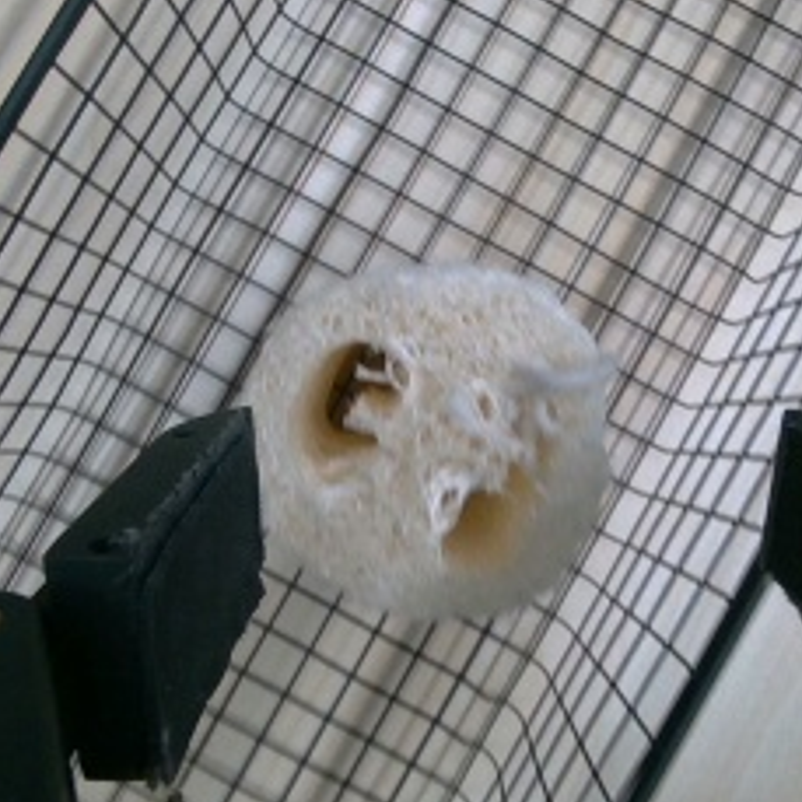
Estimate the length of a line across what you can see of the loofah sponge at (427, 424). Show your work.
Actual size ~ 5.7 cm
Opposite edges: (427, 267), (427, 614)
Size in pixels = 614 - 267 = 347 px
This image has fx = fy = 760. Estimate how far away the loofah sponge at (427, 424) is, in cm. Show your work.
Distance from the camera = focal length * actual size / size in pixels = 760 * 5.7 / 347 = 12.5 cm
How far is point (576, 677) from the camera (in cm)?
20.2
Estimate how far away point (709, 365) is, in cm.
20.4
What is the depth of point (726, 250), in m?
0.204
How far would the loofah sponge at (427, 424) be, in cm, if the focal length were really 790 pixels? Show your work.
Distance from the camera = focal length * actual size / size in pixels = 790 * 5.7 / 347 = 13.0 cm
